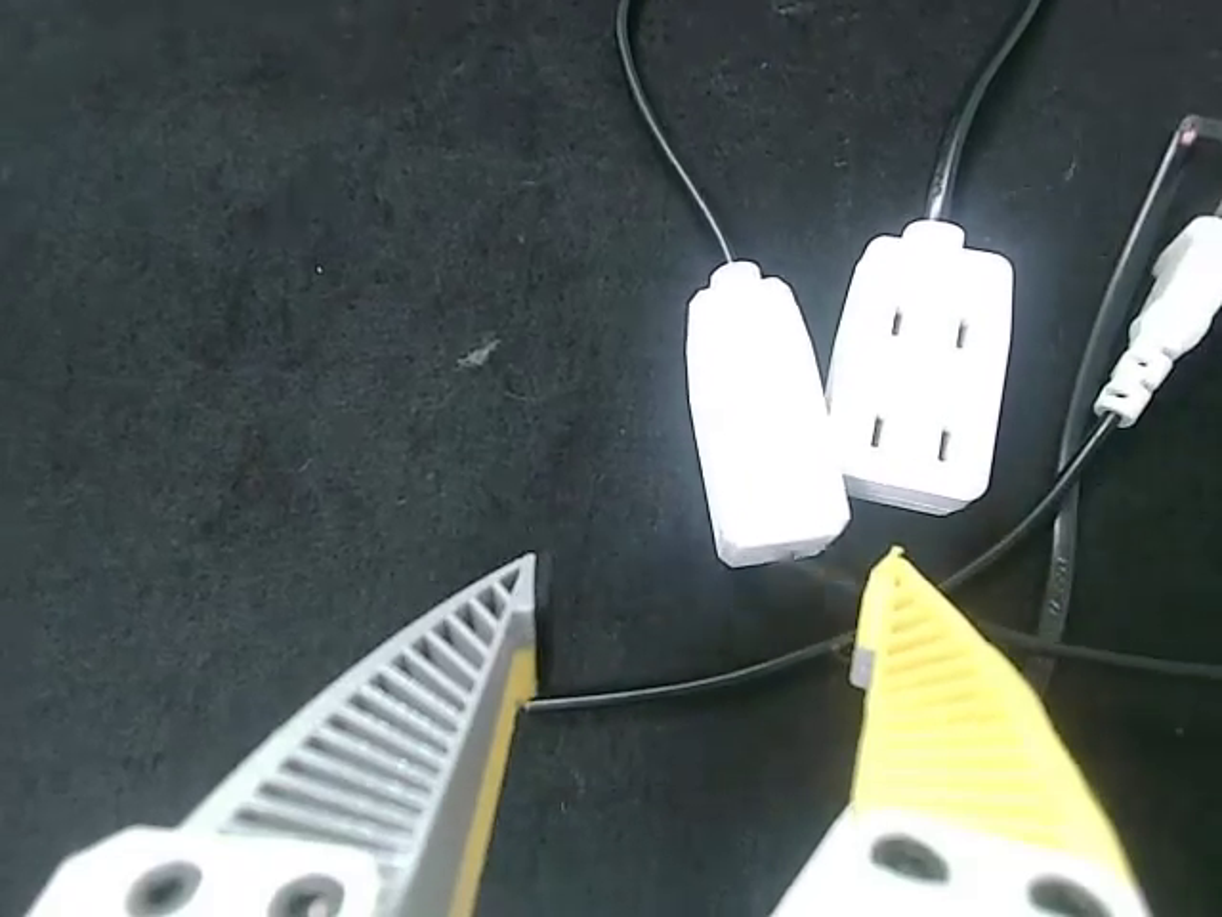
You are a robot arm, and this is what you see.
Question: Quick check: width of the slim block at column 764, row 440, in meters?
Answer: Roughly 0.023 m.

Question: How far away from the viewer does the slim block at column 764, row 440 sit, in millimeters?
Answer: Approximately 145 mm.

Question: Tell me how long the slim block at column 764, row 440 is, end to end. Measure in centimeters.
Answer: I'd say 5.7 cm.

